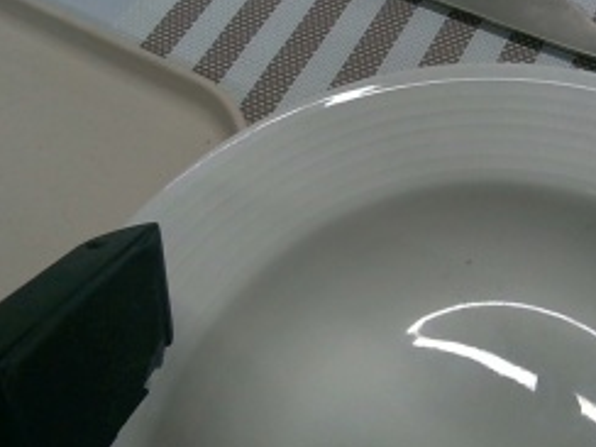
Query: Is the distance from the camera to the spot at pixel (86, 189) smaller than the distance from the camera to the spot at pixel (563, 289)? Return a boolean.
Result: false
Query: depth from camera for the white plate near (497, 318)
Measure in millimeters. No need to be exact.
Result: 132 mm
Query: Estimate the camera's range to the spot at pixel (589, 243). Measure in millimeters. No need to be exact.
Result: 124 mm
